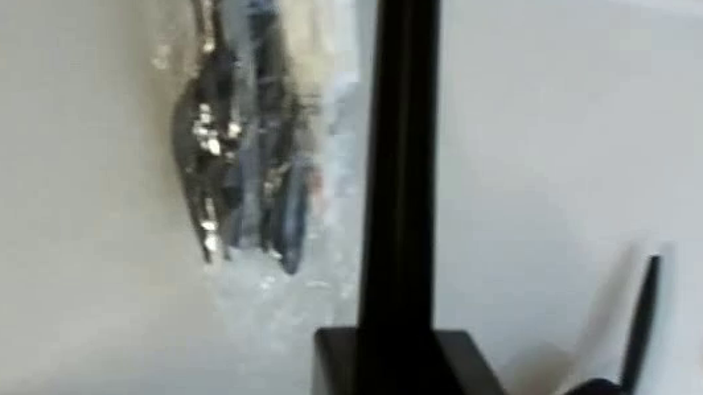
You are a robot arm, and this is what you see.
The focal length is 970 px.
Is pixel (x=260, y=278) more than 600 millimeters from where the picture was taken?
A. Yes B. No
B. No
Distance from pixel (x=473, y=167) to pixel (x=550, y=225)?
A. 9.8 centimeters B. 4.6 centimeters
B. 4.6 centimeters
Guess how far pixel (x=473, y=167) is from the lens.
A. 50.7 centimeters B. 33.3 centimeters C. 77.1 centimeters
B. 33.3 centimeters
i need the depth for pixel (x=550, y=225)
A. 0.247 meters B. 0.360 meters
B. 0.360 meters
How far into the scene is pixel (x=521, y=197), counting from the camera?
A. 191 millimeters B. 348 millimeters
B. 348 millimeters
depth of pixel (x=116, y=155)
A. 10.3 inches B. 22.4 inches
A. 10.3 inches
